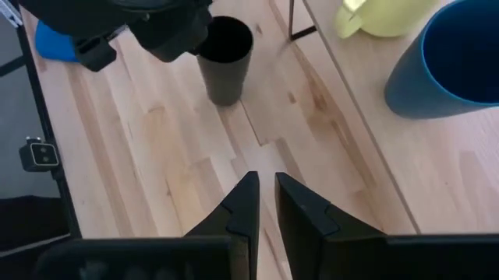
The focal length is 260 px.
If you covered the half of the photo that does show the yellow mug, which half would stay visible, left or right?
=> left
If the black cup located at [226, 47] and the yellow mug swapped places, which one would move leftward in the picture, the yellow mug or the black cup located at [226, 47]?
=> the yellow mug
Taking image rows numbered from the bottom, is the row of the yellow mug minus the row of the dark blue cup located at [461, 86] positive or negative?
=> positive
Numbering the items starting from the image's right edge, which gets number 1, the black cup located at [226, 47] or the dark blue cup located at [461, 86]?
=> the dark blue cup
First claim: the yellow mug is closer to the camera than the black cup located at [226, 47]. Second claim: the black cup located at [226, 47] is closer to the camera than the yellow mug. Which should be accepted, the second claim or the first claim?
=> the first claim
